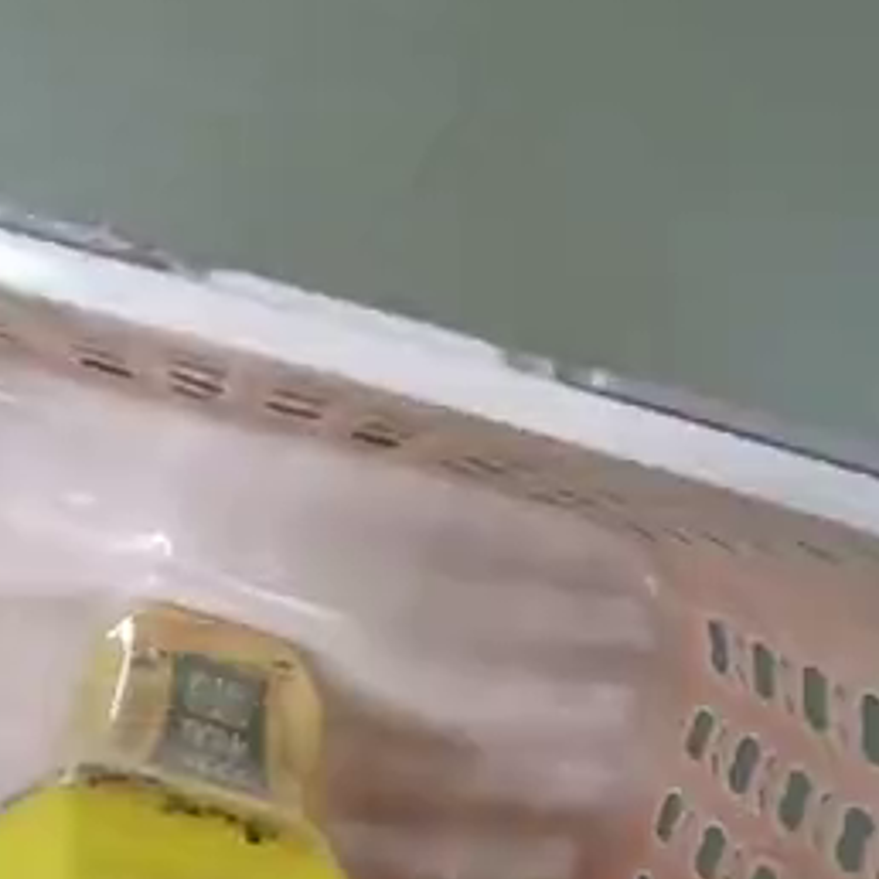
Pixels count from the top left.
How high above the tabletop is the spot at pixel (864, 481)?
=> About 172 millimeters
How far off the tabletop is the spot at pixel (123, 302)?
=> About 169 millimeters
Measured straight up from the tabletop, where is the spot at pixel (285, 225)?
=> About 0 millimeters
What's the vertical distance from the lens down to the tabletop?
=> About 344 millimeters
